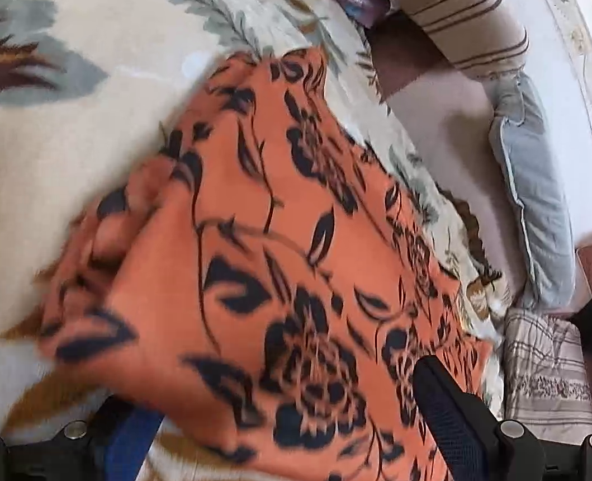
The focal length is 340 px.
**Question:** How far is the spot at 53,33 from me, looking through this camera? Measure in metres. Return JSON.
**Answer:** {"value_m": 0.104}

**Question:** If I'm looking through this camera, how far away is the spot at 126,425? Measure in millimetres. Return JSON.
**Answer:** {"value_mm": 69}

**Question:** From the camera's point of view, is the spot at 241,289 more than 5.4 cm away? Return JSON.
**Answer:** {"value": true}

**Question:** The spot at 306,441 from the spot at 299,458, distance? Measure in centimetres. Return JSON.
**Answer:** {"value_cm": 0.7}

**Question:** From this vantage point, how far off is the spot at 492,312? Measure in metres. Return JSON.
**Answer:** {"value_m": 0.746}

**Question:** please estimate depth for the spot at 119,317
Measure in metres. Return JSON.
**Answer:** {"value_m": 0.072}

